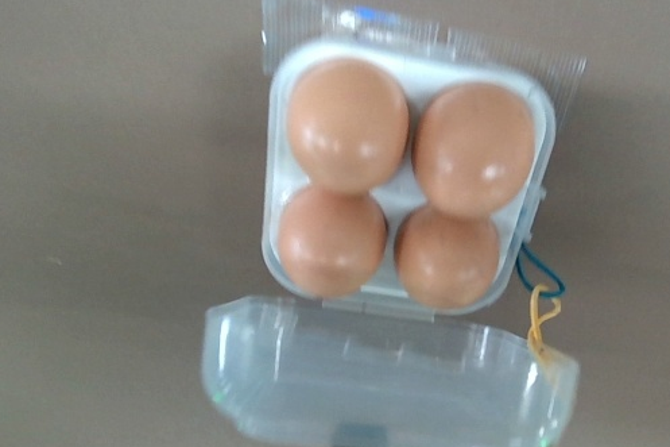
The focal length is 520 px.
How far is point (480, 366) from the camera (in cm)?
22.5
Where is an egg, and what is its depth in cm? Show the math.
Position in the image: (473, 151)
Endpoints: (473, 83), (473, 216)
Apparent size = 216 - 83 = 133 px
Actual size: about 4.7 cm
Distance = focal length * actual size / apparent size = 520 * 4.7 / 133 = 18.4 cm
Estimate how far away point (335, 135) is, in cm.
17.4
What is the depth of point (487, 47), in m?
0.206
